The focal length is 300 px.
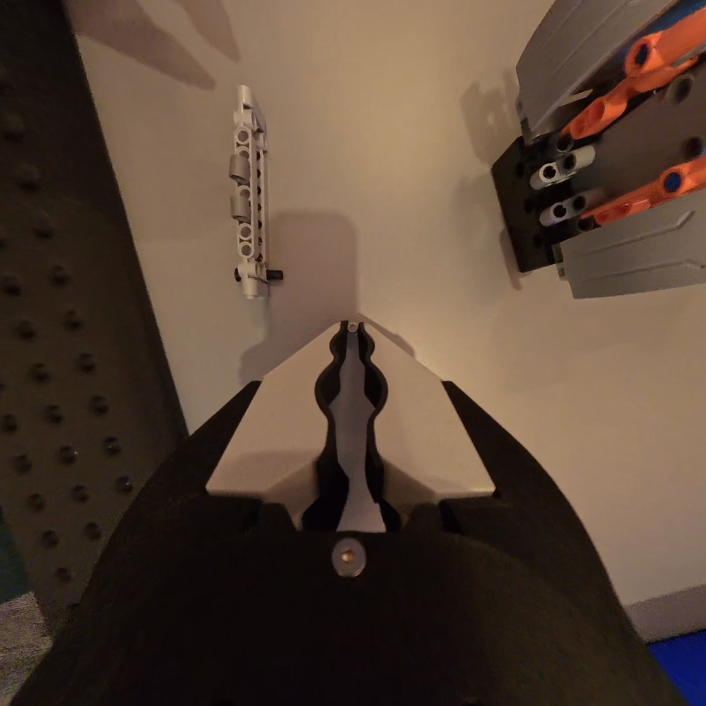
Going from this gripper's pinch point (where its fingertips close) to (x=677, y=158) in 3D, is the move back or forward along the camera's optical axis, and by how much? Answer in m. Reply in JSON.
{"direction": "back", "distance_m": 0.064}

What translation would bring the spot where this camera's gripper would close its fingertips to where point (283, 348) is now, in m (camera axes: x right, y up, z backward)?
(-0.039, -0.012, -0.011)

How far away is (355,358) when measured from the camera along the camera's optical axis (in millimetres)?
163

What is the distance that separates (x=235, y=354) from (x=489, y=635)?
0.154 meters

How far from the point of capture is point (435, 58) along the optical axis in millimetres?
146

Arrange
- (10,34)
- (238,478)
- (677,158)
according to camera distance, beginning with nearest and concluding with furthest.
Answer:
(238,478), (677,158), (10,34)

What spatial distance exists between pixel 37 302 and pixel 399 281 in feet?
0.582

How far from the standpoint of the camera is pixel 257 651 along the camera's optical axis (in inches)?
1.57

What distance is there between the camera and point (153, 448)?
0.502 ft

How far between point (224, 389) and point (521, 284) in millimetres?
171

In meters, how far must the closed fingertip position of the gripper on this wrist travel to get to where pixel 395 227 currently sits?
0.056

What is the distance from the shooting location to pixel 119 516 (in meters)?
0.153

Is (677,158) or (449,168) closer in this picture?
(677,158)

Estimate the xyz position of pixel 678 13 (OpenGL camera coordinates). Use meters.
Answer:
(0.081, 0.084, -0.073)

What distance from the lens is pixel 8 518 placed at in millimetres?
154

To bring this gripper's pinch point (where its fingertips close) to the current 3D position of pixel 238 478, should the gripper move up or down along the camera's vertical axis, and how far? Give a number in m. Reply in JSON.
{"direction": "down", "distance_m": 0.043}

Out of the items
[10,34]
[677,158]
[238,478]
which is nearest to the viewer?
[238,478]

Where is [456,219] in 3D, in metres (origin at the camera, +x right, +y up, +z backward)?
(0.054, 0.070, -0.154)

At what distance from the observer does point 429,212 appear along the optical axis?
0.506 feet

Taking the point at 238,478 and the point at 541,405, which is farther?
the point at 541,405

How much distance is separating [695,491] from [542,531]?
0.199 meters

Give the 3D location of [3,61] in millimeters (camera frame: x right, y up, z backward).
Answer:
(-153, 128, -130)

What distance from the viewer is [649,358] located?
16.1cm

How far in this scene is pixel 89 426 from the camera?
0.487 ft

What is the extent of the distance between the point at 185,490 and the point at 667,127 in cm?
16.4

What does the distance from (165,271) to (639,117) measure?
0.206m

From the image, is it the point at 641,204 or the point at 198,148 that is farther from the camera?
the point at 198,148
